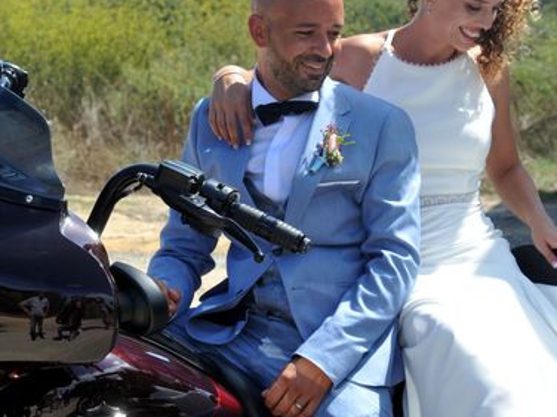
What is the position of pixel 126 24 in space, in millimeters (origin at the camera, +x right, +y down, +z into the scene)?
(-1727, -2097, 14300)

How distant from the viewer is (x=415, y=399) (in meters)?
2.65

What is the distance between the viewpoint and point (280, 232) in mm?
2210

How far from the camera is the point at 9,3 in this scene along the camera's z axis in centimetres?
1496

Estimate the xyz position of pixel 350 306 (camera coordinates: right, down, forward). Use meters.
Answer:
(0.15, 0.21, 2.65)

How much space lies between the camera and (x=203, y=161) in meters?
2.96

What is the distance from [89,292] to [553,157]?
11.4m

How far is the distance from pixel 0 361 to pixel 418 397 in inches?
37.1

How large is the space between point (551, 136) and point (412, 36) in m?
10.1

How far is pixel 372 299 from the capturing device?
105 inches

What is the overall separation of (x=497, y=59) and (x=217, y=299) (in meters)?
1.24

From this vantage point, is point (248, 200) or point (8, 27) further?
point (8, 27)

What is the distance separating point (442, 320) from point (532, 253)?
0.77 meters

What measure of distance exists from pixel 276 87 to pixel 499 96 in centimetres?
100

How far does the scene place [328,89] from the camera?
292 centimetres

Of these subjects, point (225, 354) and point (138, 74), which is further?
point (138, 74)

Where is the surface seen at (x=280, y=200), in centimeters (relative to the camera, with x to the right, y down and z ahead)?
(0, -2, 284)

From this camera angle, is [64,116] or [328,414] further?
[64,116]

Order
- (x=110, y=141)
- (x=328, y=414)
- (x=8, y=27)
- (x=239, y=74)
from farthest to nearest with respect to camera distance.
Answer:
1. (x=8, y=27)
2. (x=110, y=141)
3. (x=239, y=74)
4. (x=328, y=414)

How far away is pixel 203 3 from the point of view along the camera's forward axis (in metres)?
16.0

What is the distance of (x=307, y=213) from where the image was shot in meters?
2.79

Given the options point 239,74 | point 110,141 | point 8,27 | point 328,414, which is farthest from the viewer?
point 8,27

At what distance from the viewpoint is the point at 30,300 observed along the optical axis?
2070 millimetres
